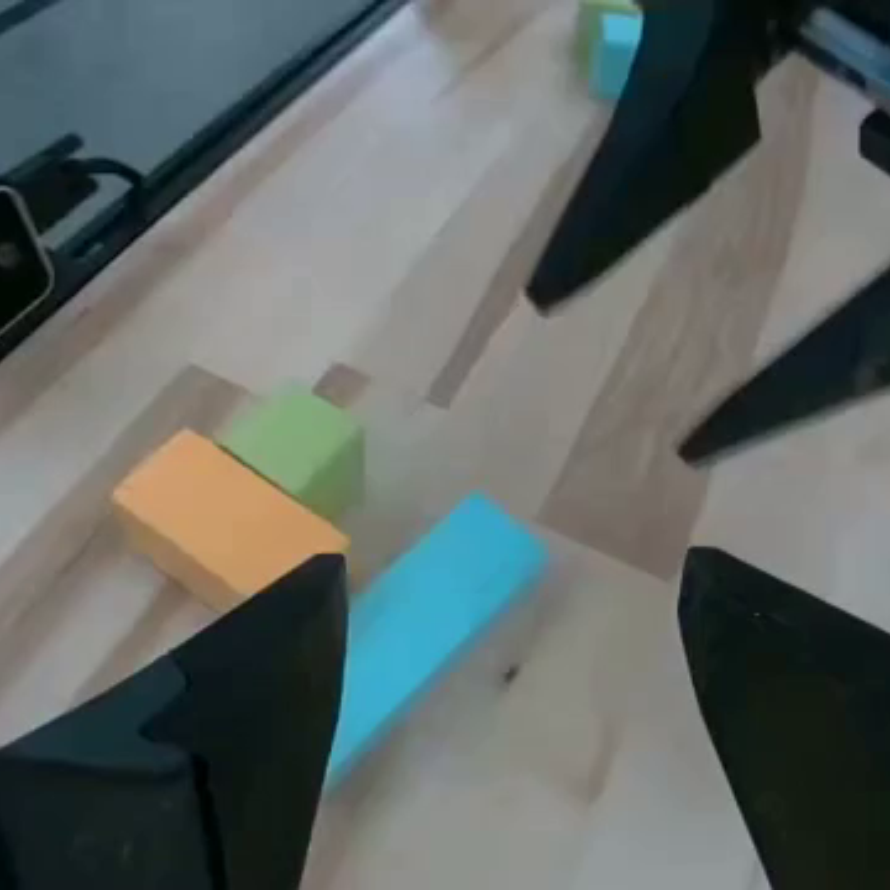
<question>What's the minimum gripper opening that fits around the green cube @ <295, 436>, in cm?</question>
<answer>4</answer>
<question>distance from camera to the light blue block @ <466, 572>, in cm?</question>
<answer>23</answer>
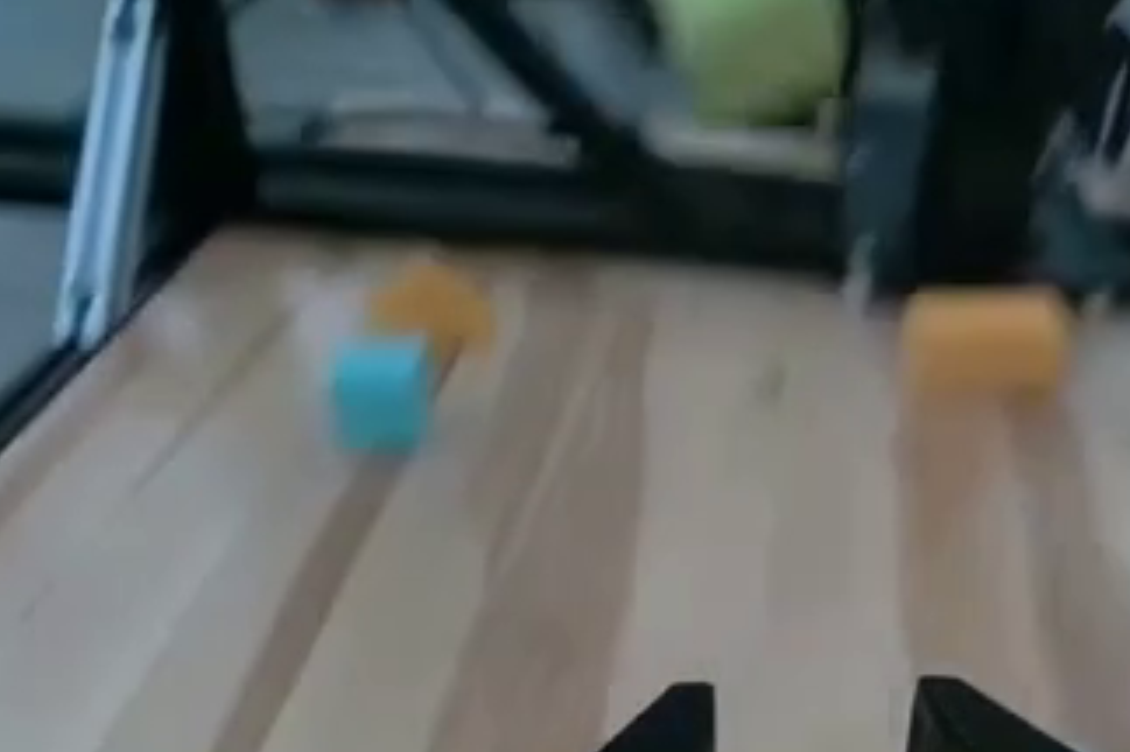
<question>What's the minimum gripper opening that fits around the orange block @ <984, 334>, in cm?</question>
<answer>4</answer>
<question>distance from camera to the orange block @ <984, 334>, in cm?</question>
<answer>46</answer>
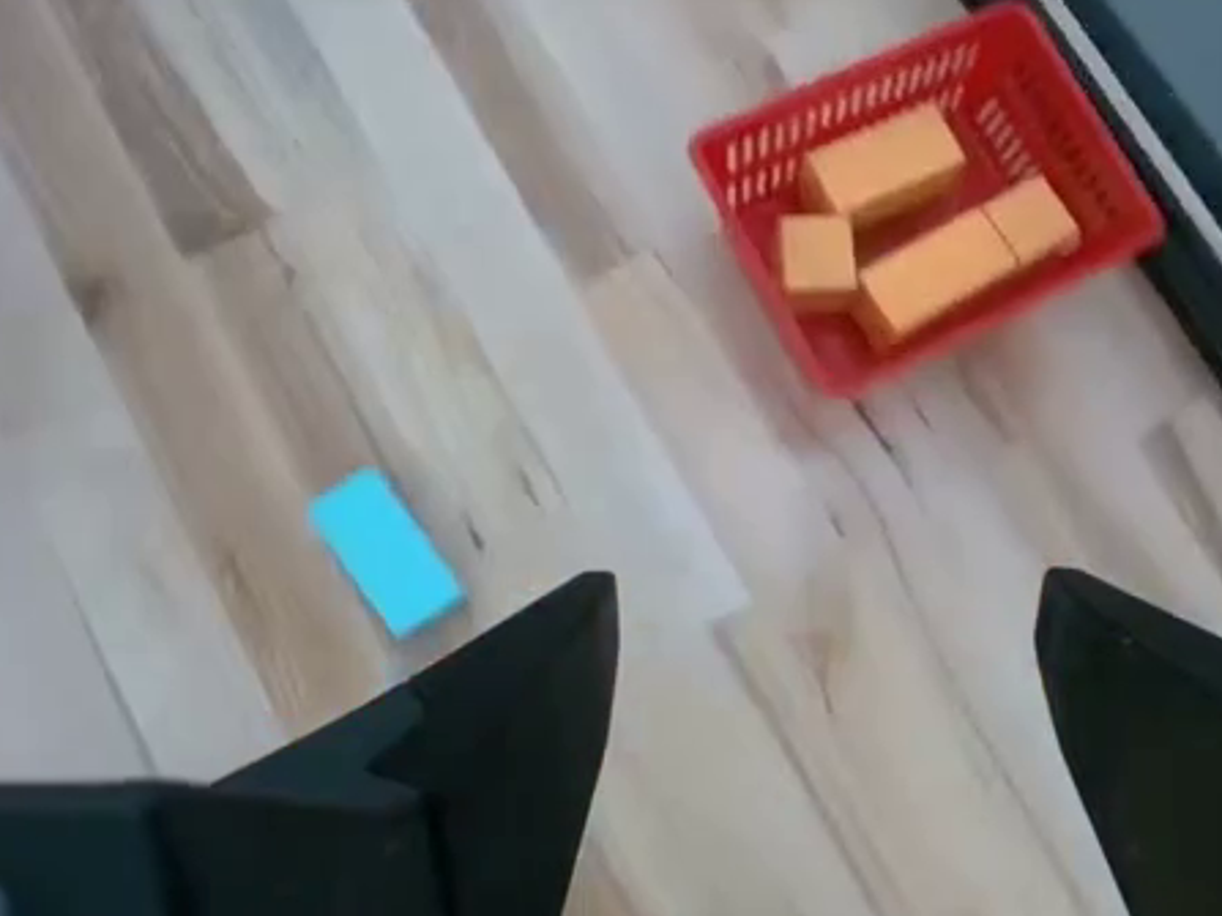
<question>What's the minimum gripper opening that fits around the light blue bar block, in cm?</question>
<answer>3</answer>
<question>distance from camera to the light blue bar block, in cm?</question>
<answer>33</answer>
